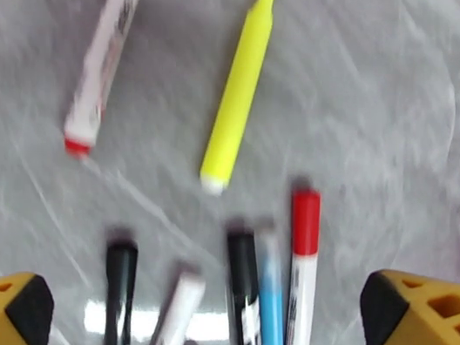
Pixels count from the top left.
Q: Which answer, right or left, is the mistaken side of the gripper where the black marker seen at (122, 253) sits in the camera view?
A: right
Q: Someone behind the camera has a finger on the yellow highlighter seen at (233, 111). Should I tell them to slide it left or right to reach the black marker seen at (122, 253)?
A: left
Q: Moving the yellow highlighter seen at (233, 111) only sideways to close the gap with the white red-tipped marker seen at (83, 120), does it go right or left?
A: left
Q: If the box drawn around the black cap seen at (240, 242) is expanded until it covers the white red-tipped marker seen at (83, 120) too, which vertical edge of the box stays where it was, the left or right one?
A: right
